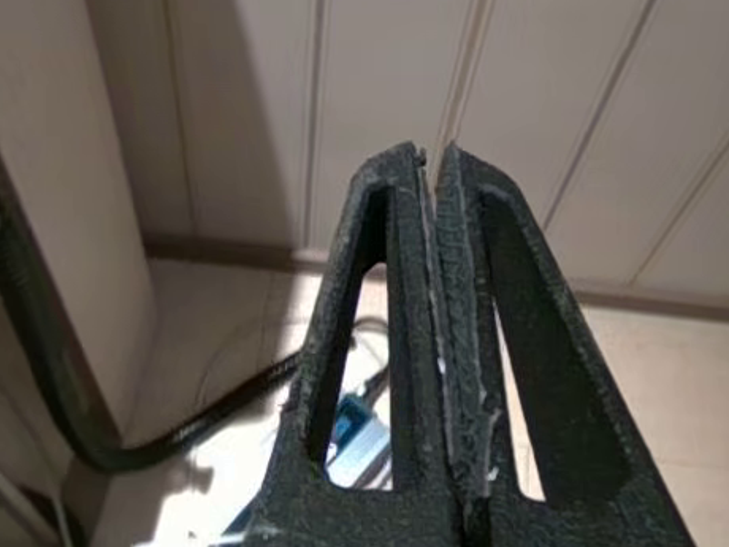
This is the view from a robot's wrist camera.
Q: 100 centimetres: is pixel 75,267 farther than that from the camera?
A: no
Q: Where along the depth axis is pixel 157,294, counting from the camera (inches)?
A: Estimated at 46.9 inches.
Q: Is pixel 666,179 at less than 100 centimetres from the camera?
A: yes
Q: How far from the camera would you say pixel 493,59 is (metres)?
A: It's roughly 0.750 metres from the lens.
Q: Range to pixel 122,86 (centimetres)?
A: The depth is 86.4 centimetres.
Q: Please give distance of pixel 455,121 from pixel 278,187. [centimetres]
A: Around 22.7 centimetres, point to point.
